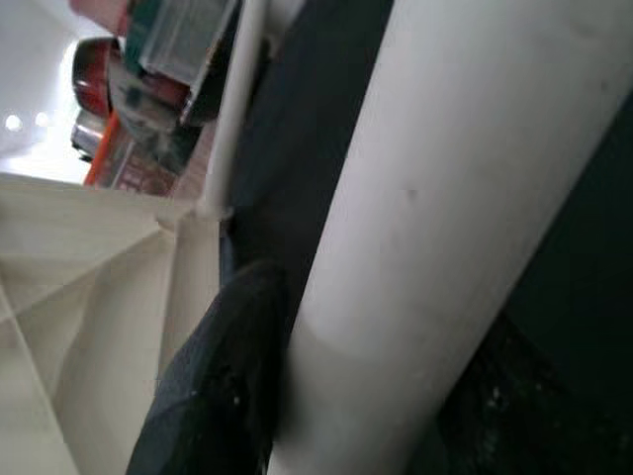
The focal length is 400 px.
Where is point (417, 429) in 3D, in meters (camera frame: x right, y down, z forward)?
(0.018, 0.035, 0.072)

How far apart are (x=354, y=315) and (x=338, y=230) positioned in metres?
0.014

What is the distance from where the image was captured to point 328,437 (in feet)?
0.235

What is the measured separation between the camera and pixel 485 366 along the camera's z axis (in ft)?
0.212

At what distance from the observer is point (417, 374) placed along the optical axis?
64 mm

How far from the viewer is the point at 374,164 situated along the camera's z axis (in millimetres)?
62

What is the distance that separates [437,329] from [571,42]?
1.93 inches

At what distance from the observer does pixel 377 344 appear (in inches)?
2.47

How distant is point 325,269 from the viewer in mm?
67

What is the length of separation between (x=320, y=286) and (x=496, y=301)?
0.028m

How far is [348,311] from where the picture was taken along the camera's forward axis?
63mm

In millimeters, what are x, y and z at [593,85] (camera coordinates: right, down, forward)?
(45, -24, 65)

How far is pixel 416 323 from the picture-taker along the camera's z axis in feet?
0.198

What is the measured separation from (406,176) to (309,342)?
3.3cm

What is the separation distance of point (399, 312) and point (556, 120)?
0.039m

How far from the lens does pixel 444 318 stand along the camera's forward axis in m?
0.060

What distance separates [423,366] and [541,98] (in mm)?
46

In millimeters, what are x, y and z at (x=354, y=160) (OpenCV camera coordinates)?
(6, -12, 65)
